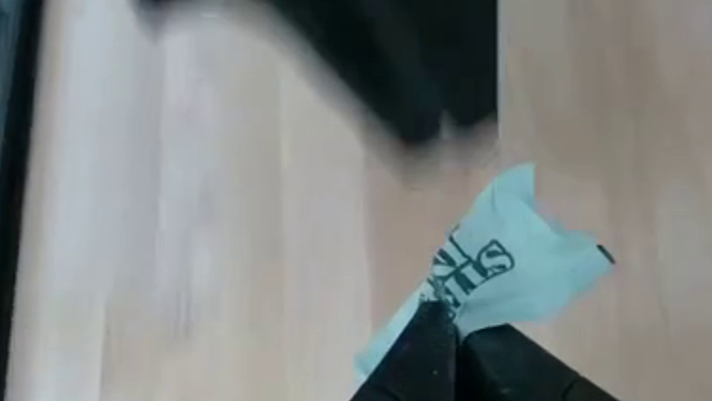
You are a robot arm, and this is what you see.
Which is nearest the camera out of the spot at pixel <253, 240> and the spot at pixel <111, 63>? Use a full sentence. The spot at pixel <253, 240> and the spot at pixel <111, 63> differ in depth, and the closer of them is the spot at pixel <253, 240>.
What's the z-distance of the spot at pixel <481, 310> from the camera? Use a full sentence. The spot at pixel <481, 310> is at a depth of 10.3 centimetres.
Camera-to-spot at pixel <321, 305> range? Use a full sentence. The distance from the camera to the spot at pixel <321, 305> is 25.6 centimetres.
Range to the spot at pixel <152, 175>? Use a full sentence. The spot at pixel <152, 175> lies at roughly 36.3 centimetres from the camera.
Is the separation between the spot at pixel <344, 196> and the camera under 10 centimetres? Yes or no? No
